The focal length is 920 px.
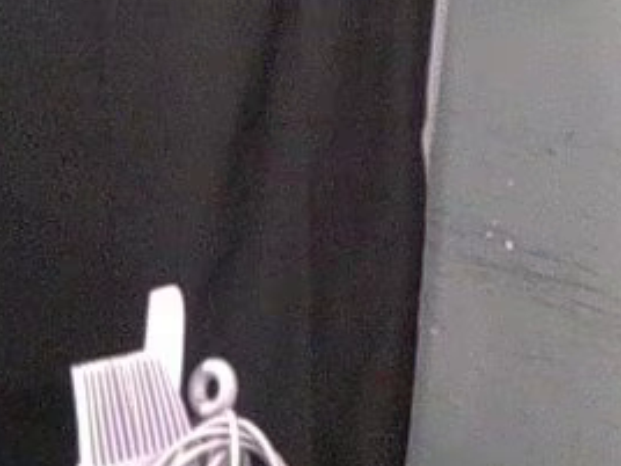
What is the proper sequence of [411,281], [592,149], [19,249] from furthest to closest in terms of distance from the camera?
[411,281], [19,249], [592,149]

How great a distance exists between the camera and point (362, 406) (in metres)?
0.96

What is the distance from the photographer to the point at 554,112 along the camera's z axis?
81.9 centimetres

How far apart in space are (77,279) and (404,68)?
0.37m

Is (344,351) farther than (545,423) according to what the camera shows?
Yes

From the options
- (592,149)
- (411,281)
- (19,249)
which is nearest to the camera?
(592,149)

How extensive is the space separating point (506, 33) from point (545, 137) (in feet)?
0.36

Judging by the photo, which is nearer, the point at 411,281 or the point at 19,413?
the point at 19,413

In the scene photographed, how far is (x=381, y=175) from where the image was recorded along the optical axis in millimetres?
926

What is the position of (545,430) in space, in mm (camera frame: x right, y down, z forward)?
(224, 187, 850)

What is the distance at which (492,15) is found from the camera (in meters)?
0.87

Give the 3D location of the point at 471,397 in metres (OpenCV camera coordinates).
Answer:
(0.165, 0.168, 0.924)

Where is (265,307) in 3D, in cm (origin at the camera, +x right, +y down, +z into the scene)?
(-4.4, 7.7, 95.5)

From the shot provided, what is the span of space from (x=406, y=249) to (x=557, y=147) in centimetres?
19.4

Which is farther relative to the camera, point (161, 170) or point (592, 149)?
point (161, 170)

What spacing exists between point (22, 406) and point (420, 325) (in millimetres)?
400

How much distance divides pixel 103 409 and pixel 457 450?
0.71m

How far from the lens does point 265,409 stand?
0.98 meters

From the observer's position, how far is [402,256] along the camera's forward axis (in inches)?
36.63

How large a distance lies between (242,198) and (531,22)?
12.98 inches

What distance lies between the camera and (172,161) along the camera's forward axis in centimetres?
88.8

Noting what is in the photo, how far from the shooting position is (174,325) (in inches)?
12.39

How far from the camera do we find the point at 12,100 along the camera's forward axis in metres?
0.81
